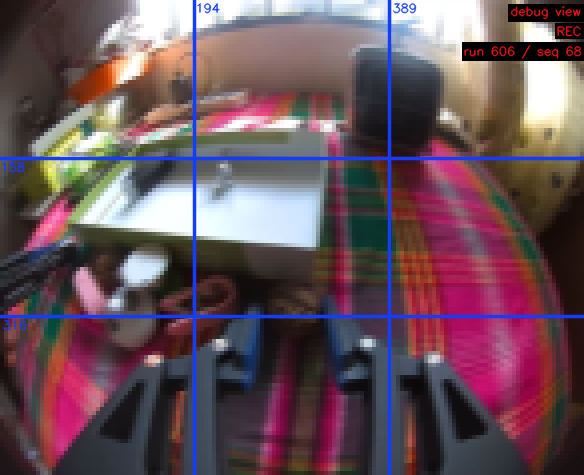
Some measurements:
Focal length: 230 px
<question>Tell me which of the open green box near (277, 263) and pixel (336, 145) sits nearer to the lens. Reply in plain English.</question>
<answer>Comparing how far the open green box near (277, 263) and pixel (336, 145) are from the camera, the nearer is the open green box near (277, 263).</answer>
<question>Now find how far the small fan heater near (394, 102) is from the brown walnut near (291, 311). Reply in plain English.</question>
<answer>The distance separating the brown walnut near (291, 311) and the small fan heater near (394, 102) is roughly 240 mm.</answer>
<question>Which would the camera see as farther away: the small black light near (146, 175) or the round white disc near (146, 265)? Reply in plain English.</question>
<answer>Ranking the small black light near (146, 175) and the round white disc near (146, 265) by depth, the farther comes out as the small black light.</answer>
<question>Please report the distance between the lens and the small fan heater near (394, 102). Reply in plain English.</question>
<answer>The range from the camera to the small fan heater near (394, 102) is 194 mm.</answer>
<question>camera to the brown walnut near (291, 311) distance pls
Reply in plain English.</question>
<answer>Measured from the camera, the brown walnut near (291, 311) is 106 mm away.</answer>
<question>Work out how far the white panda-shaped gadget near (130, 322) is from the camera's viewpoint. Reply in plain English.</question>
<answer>In this image, the depth of the white panda-shaped gadget near (130, 322) is roughly 103 mm.</answer>
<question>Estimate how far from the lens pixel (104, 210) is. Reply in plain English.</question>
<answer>The camera sees pixel (104, 210) at a depth of 192 mm.</answer>
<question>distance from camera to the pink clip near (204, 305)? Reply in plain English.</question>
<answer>The pink clip near (204, 305) sits 119 mm from the camera.</answer>
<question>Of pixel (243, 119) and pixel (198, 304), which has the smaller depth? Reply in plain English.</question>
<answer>Looking at pixel (243, 119) and pixel (198, 304), the camera sits closer to pixel (198, 304).</answer>
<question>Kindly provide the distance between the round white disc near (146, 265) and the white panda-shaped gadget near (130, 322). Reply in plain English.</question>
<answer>The round white disc near (146, 265) and the white panda-shaped gadget near (130, 322) sit about 37 mm from each other.</answer>
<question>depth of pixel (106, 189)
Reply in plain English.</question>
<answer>The estimated depth of pixel (106, 189) from the camera is 189 mm.</answer>
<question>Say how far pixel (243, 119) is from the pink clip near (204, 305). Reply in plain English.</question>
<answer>Straight-line distance, pixel (243, 119) to the pink clip near (204, 305): 317 mm.</answer>
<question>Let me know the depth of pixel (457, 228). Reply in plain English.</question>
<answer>As far as I can tell, pixel (457, 228) is 164 mm from the camera.</answer>
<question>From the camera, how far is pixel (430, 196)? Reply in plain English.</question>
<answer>From the viewpoint of this photo, pixel (430, 196) is 193 mm away.</answer>
